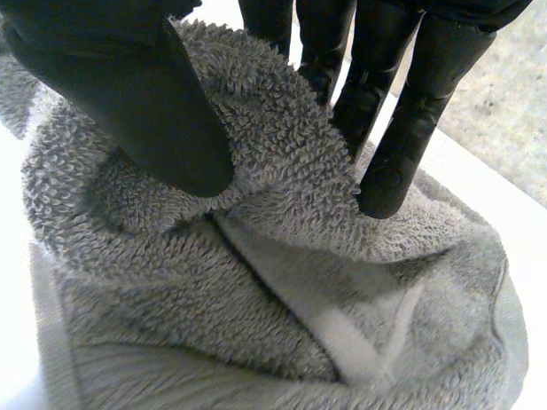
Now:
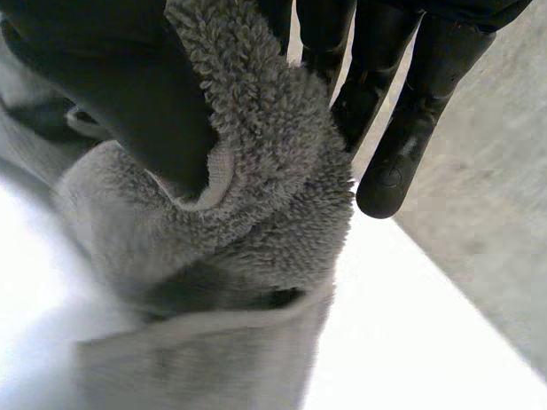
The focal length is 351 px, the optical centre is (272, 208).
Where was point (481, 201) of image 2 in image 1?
[490, 54]
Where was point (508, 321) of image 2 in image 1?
[530, 178]
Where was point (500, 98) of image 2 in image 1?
out of view
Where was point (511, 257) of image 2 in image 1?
[529, 109]
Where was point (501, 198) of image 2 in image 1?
[512, 45]
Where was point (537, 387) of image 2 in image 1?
out of view
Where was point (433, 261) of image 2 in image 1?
[446, 133]
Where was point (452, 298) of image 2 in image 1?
[468, 164]
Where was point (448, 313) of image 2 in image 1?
[464, 176]
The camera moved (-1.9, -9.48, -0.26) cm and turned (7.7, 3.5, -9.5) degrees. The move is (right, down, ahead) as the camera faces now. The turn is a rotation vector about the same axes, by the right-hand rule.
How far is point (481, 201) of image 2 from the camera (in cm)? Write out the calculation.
Same point in image 1: (490, 54)
Lens distortion: small
With the camera's turn undone = (490, 54) rotated by (-7.7, -3.5, 9.5) degrees = (470, 144)
Parallax in y = 144 - 201 = -57 px
Pixels from centre = 144 - 208 = -64 px
Depth = (focal length * move down - pixels from centre * move ahead) / parallax = (351 * (-9.48) - (-64) * (-0.26)) / (-57) = (-3327.48 - 16.64) / (-57) = -3344.12 / (-57) = 58.7 cm
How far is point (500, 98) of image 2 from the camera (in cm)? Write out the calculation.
Same point in image 1: out of view, so can't triangulate
Depth by eye: about 55.9 cm
